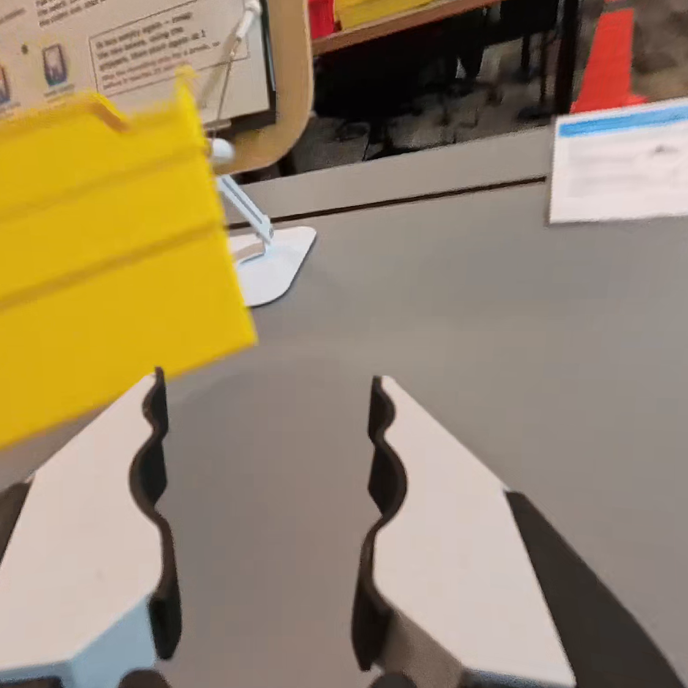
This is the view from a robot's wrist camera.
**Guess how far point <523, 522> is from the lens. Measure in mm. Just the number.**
85

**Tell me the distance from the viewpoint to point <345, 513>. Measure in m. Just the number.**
0.254

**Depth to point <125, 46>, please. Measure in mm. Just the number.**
381

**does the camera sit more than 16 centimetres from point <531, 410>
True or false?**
True.

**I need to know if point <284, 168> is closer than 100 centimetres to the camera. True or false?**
False.

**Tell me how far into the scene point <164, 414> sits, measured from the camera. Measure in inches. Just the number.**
4.7

